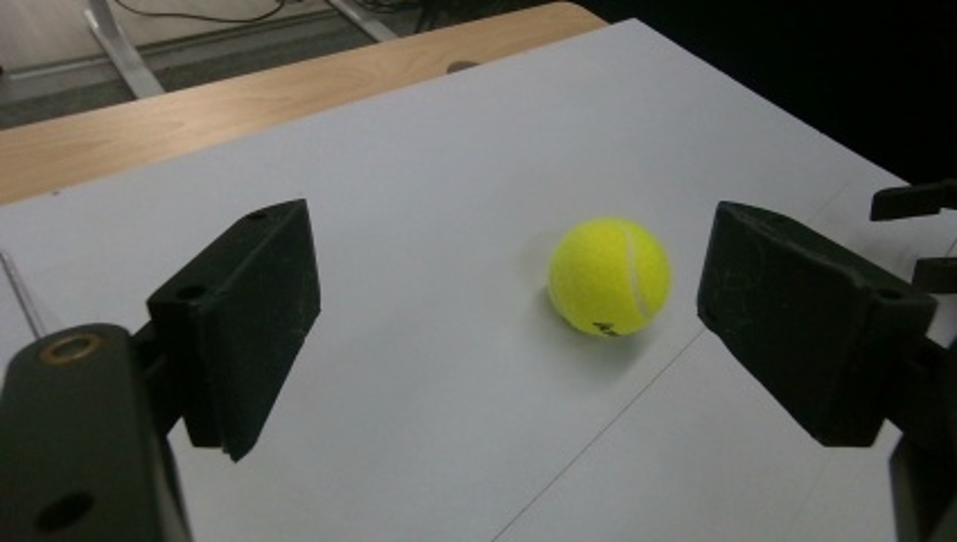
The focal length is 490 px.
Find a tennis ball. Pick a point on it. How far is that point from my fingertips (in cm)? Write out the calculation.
Where the fingertips would meet: pixel (499, 249), depth ~ 10.8 cm
Tennis ball: pixel (610, 272), depth ~ 24.7 cm
Ahead = object depth - fingertip depth = 24.7 - 10.8 = 13.9 cm
Right of the fingertips ~ 6.2 cm
Down from the fingertips ~ 0.5 cm
Total distance = sqrt(ahead**2 + right**2 + down**2) = sqrt(13.9**2 + 6.2**2 + 0.5**2) = 15.2 cm
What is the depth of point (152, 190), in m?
0.298
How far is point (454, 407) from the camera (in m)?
0.246
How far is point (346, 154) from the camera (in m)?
0.348
